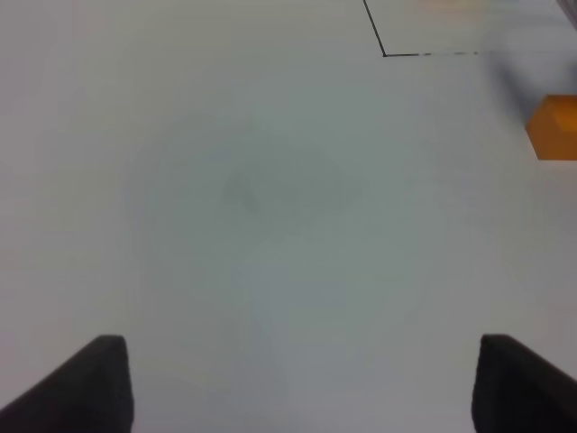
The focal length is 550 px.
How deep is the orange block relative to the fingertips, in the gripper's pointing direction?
323 mm
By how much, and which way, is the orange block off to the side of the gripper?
right 201 mm
